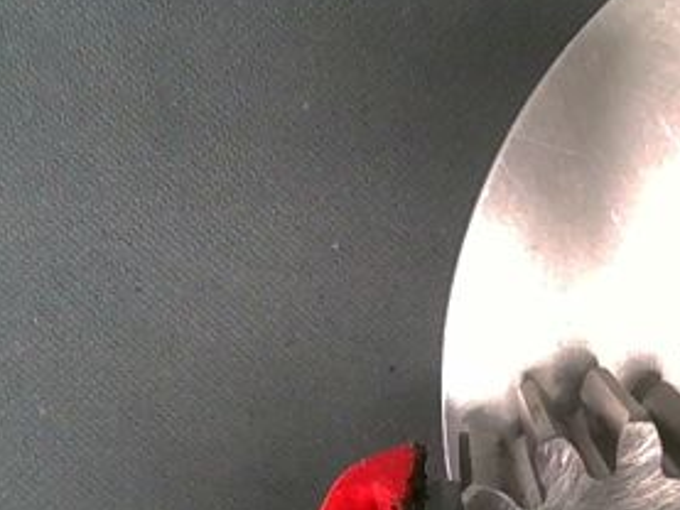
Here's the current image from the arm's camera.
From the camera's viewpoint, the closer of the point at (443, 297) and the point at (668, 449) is the point at (668, 449).
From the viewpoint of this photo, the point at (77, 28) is 4.8 in away.
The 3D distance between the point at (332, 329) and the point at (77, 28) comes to 1.9 in.
